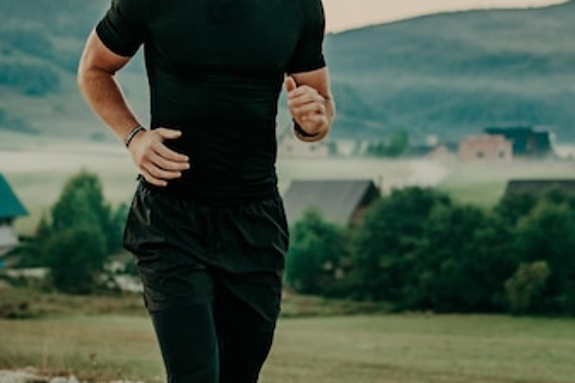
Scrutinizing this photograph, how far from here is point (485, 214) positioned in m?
58.9

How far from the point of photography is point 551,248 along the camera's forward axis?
183 ft

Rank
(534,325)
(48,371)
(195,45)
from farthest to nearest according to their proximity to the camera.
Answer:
1. (534,325)
2. (48,371)
3. (195,45)

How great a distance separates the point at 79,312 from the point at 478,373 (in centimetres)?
1770

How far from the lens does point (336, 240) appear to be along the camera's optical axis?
58.9 metres

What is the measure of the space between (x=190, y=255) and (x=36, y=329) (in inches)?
1290

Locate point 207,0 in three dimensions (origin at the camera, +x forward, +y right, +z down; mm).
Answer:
(4928, -311, -747)

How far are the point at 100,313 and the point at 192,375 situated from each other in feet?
131

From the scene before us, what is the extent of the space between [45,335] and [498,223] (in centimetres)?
2923

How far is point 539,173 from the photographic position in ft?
214

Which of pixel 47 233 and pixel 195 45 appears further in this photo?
pixel 47 233

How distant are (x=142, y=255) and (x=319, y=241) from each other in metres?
53.1

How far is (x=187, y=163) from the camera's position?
496 cm

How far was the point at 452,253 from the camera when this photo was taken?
55.4 meters

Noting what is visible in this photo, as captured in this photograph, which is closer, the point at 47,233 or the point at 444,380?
the point at 444,380

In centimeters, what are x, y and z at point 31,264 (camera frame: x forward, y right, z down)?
(5100, -1044, 297)

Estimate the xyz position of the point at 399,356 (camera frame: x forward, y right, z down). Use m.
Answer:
(36.39, 3.19, 4.71)

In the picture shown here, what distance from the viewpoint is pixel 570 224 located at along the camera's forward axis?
188 feet

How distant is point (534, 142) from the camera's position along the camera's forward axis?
2928 inches

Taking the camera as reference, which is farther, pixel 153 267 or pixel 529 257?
pixel 529 257

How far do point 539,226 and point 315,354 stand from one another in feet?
82.7

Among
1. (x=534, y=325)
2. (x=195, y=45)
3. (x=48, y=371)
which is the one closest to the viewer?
(x=195, y=45)

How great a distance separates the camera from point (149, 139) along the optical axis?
5.00 metres
